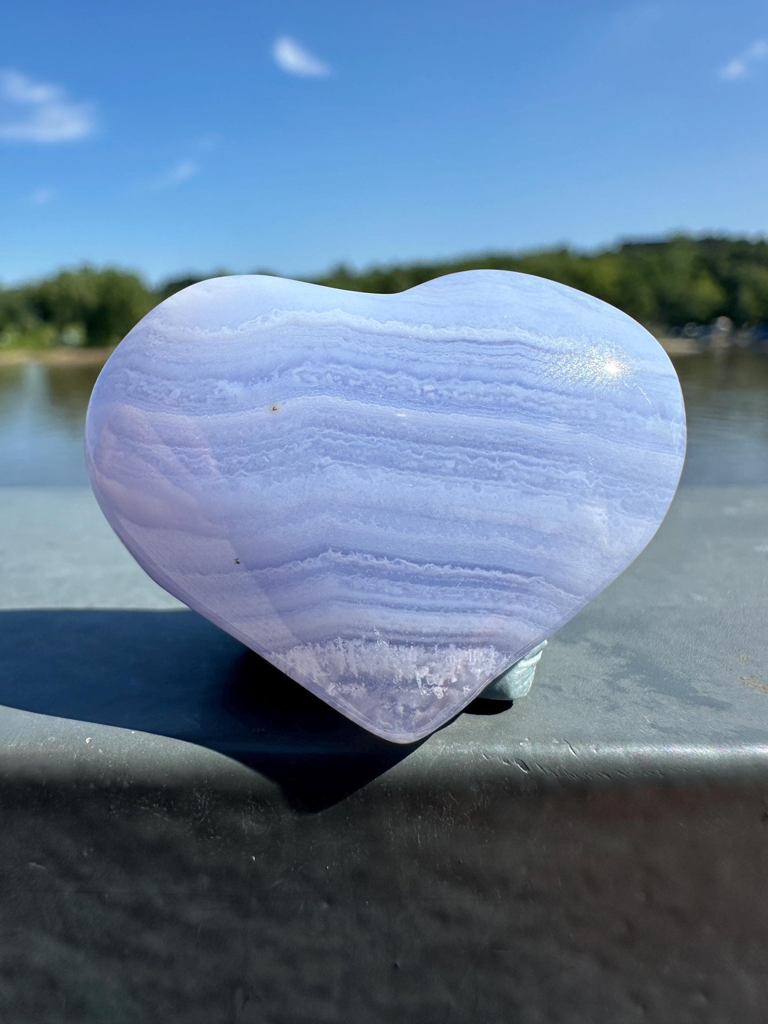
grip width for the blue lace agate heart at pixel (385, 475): 6.3 cm
